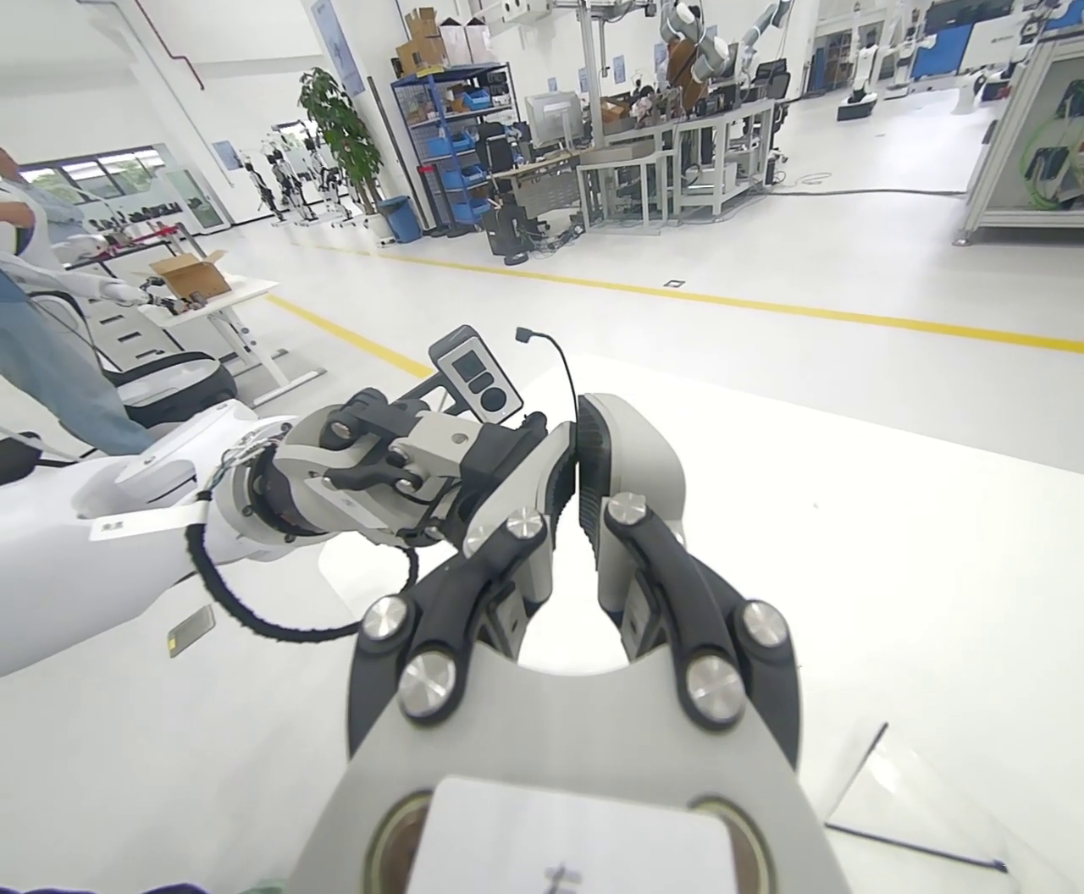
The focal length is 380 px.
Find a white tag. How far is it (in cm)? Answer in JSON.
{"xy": [491, 836], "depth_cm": 4.3}
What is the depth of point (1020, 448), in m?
1.230
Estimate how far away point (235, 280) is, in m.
2.512
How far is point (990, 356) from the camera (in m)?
1.569
